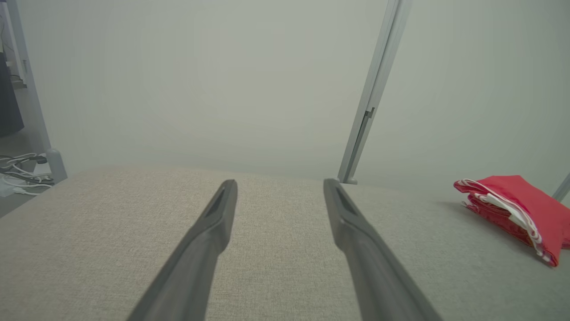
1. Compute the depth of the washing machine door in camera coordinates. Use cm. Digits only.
No washing machine door in view.
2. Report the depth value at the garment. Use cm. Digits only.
34.8
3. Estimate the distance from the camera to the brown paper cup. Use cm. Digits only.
Not in the image.
